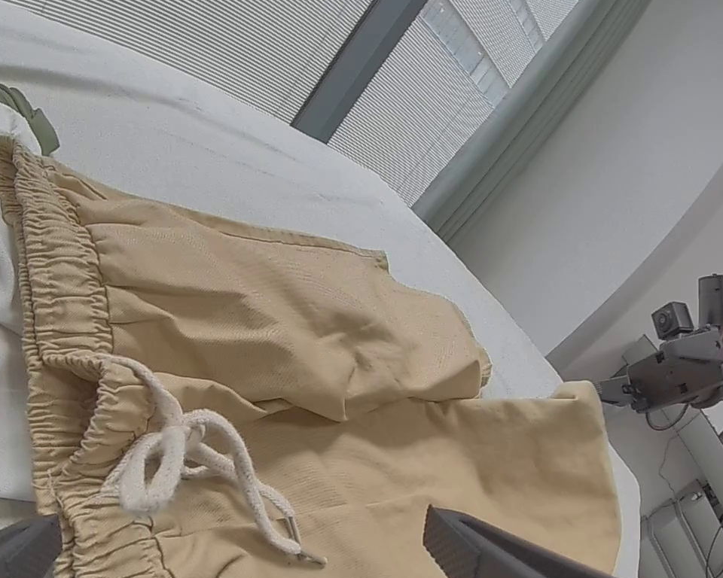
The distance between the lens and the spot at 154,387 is 4 in.
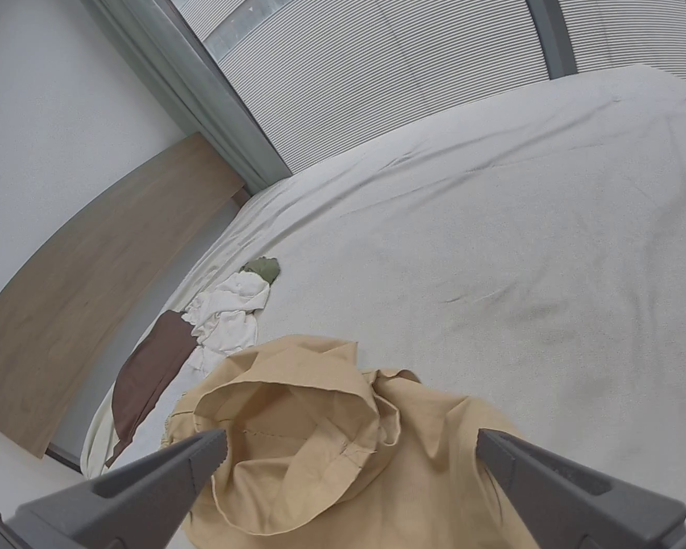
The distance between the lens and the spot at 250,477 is 8 in.
